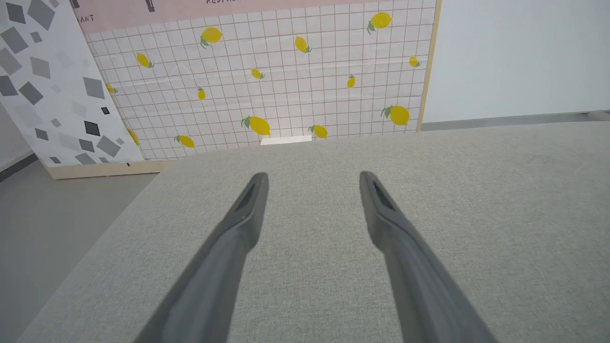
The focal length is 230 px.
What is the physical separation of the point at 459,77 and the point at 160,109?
1.32m

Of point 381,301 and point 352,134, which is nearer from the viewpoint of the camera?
point 381,301

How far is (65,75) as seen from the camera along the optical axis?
86.7 cm

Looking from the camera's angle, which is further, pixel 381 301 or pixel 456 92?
pixel 456 92

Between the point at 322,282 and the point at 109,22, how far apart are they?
107.6 centimetres

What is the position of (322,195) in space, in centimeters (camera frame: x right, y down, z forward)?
(2.5, 4.7, 32.4)

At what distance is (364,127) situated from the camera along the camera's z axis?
99.1 centimetres

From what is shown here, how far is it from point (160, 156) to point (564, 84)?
1.97 m

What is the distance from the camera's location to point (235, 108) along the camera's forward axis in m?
0.95

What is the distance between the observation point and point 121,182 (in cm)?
109.0

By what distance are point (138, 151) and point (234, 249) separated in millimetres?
1230

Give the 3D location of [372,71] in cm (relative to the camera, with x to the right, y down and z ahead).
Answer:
(25.5, -34.2, 87.2)

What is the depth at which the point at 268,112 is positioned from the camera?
958 millimetres

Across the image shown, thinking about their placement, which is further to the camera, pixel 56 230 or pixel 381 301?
pixel 56 230

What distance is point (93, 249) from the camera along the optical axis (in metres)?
0.31

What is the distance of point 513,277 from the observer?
0.683ft

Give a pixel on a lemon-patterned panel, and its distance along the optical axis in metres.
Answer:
[286, 86], 0.902 metres

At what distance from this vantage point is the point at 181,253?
27.2 centimetres
